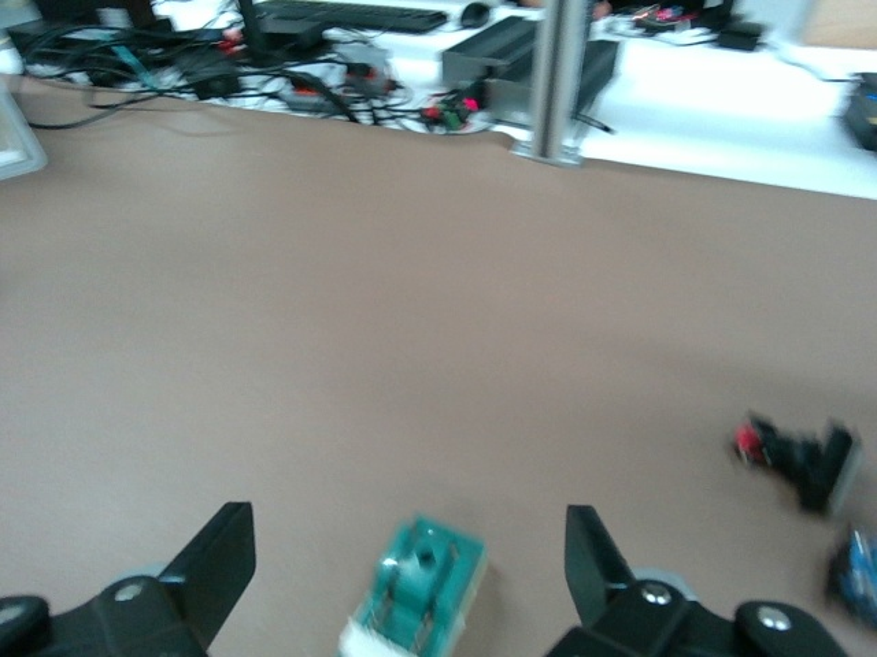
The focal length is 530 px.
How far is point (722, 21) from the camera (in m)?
1.029
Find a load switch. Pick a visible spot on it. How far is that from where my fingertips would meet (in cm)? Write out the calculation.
Where the fingertips would meet: pixel (409, 535), depth: about 16.4 cm
Load switch: pixel (418, 596), depth: about 25.4 cm
Forward = object depth - fingertip depth = 25.4 - 16.4 = 9.0 cm
Right of the fingertips: about -0.1 cm
Down from the fingertips: about 6.4 cm
Straight-line distance = sqrt(forward^2 + right^2 + down^2) = sqrt(9.0^2 + (-0.1)^2 + 6.4^2) = 11.0 cm
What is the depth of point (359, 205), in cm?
59.6
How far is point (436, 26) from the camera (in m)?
1.098
